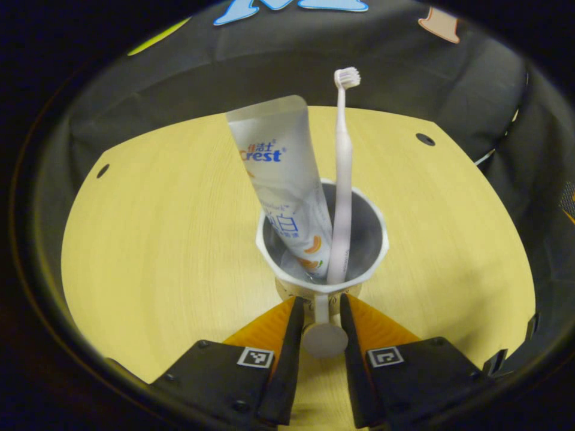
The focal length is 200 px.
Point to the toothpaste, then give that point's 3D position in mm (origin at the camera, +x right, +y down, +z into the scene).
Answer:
(281, 179), at (-3, -18, 83)

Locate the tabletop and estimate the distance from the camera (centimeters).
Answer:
(178, 239), 23.3 centimeters

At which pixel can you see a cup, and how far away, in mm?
[370, 248], 121 mm

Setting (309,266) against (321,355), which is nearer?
(321,355)

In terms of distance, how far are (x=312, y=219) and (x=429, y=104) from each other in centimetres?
55.3

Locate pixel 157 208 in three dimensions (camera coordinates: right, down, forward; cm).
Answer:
(-21.7, -1.4, 26.4)

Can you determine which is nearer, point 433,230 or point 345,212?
point 345,212

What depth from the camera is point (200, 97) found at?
14.70 inches

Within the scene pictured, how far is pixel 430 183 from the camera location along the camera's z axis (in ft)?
0.900

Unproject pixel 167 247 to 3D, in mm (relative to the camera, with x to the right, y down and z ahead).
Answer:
(-170, 47, 227)

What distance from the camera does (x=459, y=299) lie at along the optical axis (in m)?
0.159

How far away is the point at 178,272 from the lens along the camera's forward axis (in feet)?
0.684

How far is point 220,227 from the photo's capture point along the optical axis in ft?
0.786

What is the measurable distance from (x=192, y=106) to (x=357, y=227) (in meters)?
0.539

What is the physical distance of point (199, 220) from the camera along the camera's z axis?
24.7cm

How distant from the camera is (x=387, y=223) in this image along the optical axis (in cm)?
23.5

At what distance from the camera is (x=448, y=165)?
0.996 feet

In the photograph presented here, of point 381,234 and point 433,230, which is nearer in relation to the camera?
point 381,234

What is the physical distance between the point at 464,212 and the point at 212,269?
0.417m

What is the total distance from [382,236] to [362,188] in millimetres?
184
